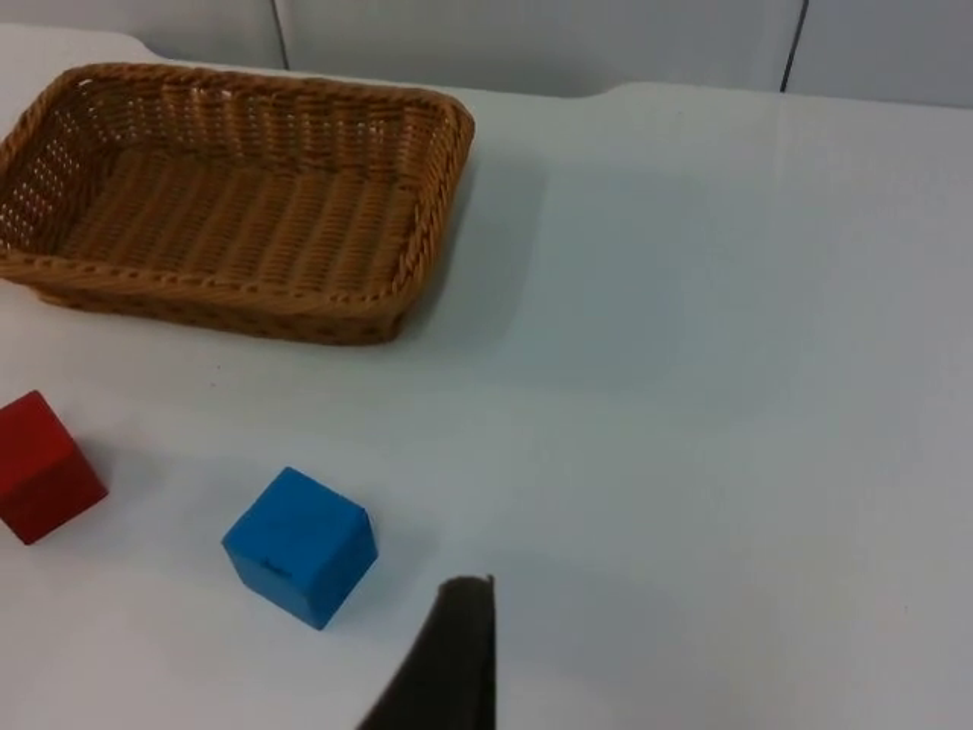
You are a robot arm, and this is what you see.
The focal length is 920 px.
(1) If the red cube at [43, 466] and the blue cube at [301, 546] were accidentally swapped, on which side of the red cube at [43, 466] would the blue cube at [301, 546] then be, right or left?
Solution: left
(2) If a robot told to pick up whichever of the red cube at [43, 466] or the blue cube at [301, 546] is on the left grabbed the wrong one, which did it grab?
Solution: the blue cube
